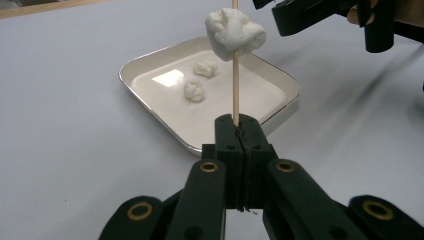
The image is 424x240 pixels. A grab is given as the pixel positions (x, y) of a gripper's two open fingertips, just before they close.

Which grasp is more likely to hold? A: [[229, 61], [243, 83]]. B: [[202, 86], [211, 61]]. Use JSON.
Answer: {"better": "B", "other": "misses"}

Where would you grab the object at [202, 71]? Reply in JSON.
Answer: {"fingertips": [[172, 69], [235, 75]]}

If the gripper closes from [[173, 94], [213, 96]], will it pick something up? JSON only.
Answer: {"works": true}

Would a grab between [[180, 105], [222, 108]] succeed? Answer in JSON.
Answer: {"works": false, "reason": "slips"}

